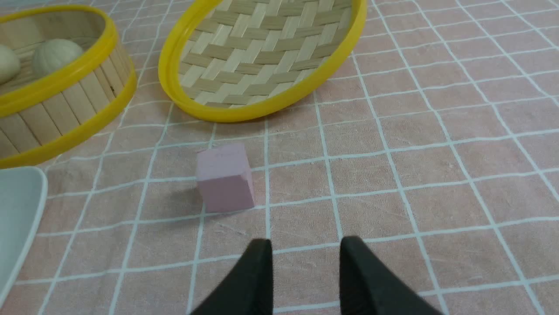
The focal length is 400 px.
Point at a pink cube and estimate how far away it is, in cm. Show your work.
Location: (224, 175)
Edges: (219, 146), (229, 211)
Size in pixels = sqrt((229 - 219)**2 + (211 - 146)**2) = 66 px
Actual size ~ 4.7 cm
Distance from the camera = focal length * actual size / size in pixels = 400 * 4.7 / 66 = 28.5 cm
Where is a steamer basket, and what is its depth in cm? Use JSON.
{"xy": [253, 51], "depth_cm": 42.6}
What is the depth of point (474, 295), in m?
0.22
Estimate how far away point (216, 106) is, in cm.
38.0
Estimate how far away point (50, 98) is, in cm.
34.5
